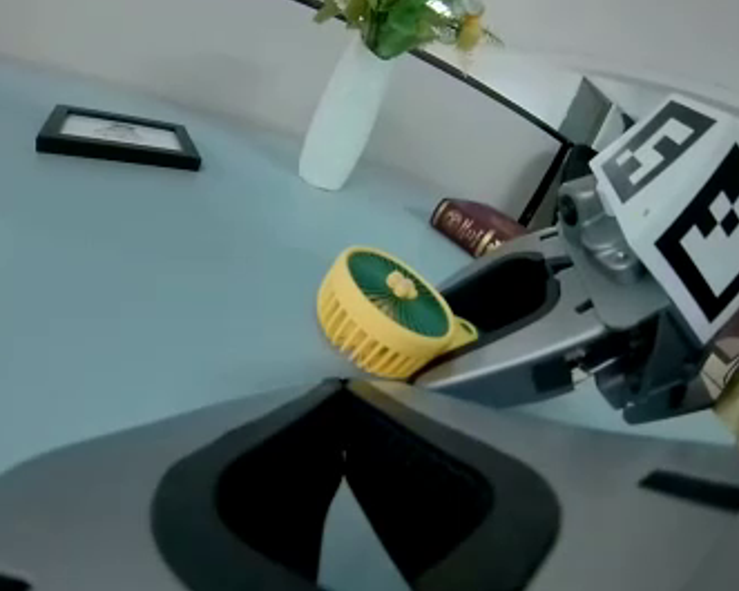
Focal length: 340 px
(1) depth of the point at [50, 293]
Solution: Roughly 12.4 cm.
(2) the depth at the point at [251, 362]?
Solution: The depth is 16.1 cm.
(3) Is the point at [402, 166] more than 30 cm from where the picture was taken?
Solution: Yes
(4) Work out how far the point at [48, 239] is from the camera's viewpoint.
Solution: Around 14.2 cm.
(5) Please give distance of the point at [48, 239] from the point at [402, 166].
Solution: Straight line: 67.1 cm.
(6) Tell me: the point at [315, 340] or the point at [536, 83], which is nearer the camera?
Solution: It looks like the point at [315, 340] is nearer.
